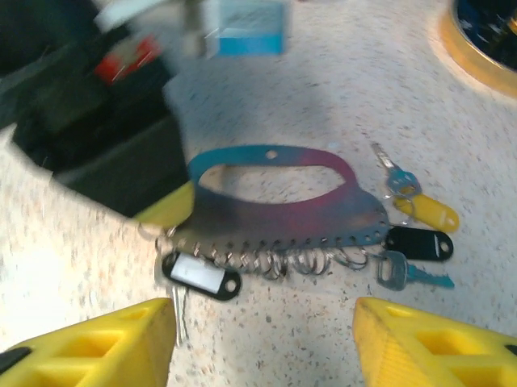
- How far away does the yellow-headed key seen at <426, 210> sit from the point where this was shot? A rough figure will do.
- 22 cm
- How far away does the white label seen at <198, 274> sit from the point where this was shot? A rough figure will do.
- 19 cm
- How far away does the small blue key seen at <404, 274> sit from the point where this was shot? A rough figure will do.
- 21 cm
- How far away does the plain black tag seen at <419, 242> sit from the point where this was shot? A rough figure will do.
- 21 cm
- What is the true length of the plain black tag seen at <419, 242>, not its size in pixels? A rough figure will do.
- 5 cm
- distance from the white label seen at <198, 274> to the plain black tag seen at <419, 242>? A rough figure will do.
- 15 cm
